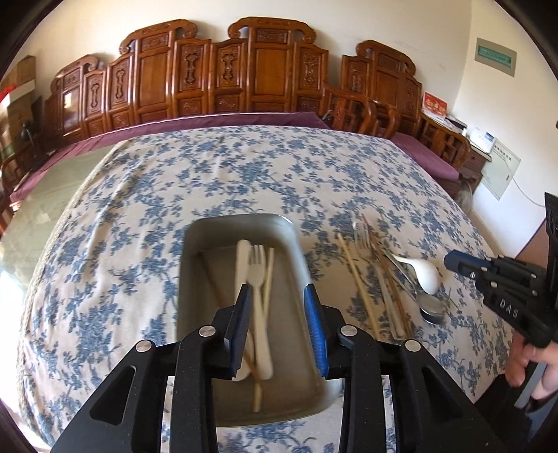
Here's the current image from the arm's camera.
Which one is closer to the lens, the chopstick at (357, 279) or pixel (189, 275), in this image? Tell me briefly.
It looks like pixel (189, 275) is nearer.
What is the depth value of the white spoon at (424, 272)? Round it. Tell me briefly.
It's roughly 0.25m from the lens.
Quick one: depth of the cream fork at (257, 298)? Round it. Tell me briefly.
0.23m.
distance the chopstick at (357, 279) and the cream knife at (242, 258)
Round it. Tell me briefly.
Around 0.15m.
Is the separation between the metal spoon at (431, 307) and the camera under 0.4m?
yes
Please give distance of pixel (404, 292) from the grey metal tray at (295, 244). Round it. Tell me briefly.
Roughly 0.17m in a straight line.
Is the grey metal tray at (295, 244) out past 0.1m from the camera?
yes
I want to know how far the cream knife at (242, 258) is from the camera. Round it. Tell me briefly.
0.24m.
